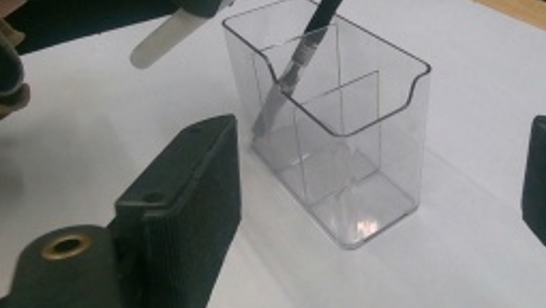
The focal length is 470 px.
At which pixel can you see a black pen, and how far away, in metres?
[311, 31], 0.280 metres

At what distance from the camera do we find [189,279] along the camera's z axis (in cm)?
7.7

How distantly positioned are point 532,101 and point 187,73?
0.307 m

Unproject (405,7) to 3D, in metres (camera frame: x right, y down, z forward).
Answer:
(0.152, -0.168, 0.507)

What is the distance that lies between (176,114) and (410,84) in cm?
21.9

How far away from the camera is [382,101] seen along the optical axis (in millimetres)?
273

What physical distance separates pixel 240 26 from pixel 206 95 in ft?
0.416

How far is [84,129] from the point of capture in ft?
1.317

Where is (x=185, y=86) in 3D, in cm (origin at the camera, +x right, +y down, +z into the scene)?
(-7.8, -6.2, 43.2)

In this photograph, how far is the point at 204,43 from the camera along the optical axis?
1.615ft

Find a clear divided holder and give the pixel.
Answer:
[350,140]

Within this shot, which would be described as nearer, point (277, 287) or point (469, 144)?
point (277, 287)

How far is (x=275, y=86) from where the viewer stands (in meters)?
0.255

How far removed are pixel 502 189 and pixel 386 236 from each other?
0.086 meters

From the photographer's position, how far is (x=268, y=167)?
33.5 cm

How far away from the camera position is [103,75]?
18.27 inches

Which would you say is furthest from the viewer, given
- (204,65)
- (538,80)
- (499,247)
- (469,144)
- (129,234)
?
(204,65)

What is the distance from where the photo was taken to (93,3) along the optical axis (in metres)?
0.637

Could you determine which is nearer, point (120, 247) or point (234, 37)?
point (120, 247)
